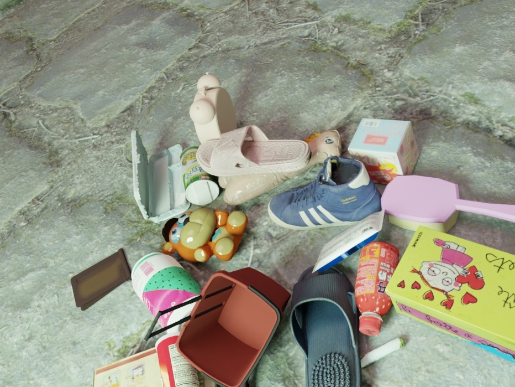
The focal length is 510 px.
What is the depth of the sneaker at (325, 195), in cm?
89.0
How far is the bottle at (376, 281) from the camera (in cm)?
76.6
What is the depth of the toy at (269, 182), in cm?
102.2
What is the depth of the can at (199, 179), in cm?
106.3
